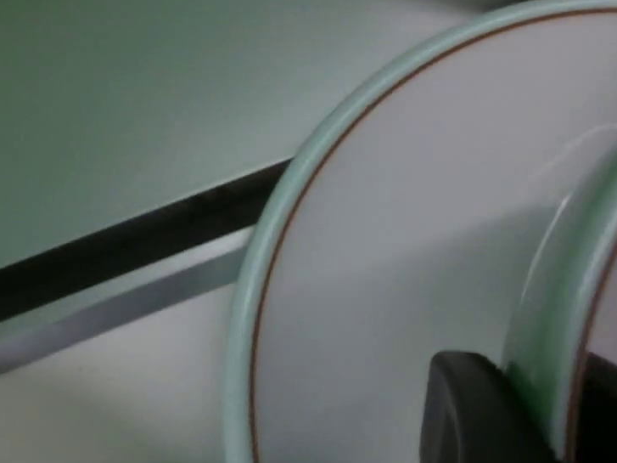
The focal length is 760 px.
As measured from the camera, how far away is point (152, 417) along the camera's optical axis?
0.495 ft

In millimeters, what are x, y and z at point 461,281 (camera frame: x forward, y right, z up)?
(163, 31, -10)

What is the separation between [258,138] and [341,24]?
34mm

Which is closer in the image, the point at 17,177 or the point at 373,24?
the point at 17,177

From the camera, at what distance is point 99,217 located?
6.17 inches

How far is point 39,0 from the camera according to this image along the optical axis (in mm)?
166

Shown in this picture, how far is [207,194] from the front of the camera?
0.16 m

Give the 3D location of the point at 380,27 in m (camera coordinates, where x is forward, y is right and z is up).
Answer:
(0.176, 0.016, 0.046)

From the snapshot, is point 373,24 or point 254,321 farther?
point 373,24

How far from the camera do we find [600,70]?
0.555ft

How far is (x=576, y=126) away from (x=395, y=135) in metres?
0.04

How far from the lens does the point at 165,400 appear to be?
5.99 inches

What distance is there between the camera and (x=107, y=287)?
155mm

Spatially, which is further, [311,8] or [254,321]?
[311,8]

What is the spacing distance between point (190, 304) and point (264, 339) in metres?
0.02

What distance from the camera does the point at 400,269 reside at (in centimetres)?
15.9

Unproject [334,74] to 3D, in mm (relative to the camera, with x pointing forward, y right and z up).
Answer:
(172, 6, 35)

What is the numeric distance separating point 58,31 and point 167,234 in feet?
0.17

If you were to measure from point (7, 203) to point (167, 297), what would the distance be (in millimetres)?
39

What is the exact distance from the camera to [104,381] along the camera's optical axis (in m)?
0.15

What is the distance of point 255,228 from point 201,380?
33 mm
